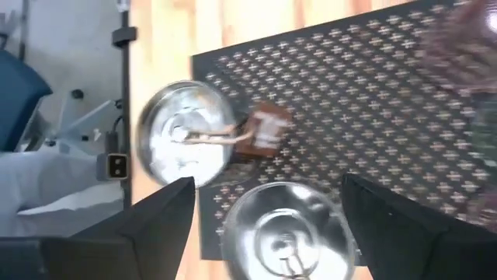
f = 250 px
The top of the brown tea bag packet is 223 millimetres above the table.
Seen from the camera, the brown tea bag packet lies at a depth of 172 millimetres.
